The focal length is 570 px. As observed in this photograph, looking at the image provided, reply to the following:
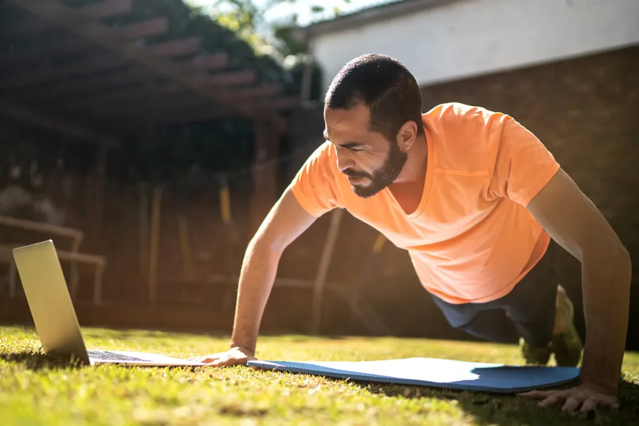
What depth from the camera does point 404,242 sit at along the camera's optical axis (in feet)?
6.59

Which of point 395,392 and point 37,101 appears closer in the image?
point 395,392

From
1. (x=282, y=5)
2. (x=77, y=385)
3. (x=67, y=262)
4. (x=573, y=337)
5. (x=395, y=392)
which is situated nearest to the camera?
(x=77, y=385)

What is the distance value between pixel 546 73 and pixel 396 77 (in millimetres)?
5149

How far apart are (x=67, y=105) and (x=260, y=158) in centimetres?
233

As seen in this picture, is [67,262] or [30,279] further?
[67,262]

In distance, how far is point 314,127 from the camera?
6.96m

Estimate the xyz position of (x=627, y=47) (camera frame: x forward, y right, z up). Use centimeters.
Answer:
(579, 313, 169)

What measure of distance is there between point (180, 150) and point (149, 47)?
2.39 meters

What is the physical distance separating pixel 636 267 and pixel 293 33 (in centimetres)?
598

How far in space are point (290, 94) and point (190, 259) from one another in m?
2.87

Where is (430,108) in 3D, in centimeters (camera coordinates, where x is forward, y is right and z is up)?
(654, 127, 120)

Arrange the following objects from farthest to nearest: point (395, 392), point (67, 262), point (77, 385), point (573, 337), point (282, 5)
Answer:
point (282, 5), point (67, 262), point (573, 337), point (395, 392), point (77, 385)

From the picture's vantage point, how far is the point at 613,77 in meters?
5.87

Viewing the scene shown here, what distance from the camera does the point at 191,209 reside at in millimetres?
6586

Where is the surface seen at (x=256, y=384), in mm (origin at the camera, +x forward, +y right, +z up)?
(1263, -140, -381)

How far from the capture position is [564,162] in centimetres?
591

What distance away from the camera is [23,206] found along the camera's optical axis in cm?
631

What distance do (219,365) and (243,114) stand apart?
5.38 metres

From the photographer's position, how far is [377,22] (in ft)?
27.0

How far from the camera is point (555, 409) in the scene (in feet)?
4.05

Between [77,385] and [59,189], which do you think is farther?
[59,189]

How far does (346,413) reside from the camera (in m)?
1.00
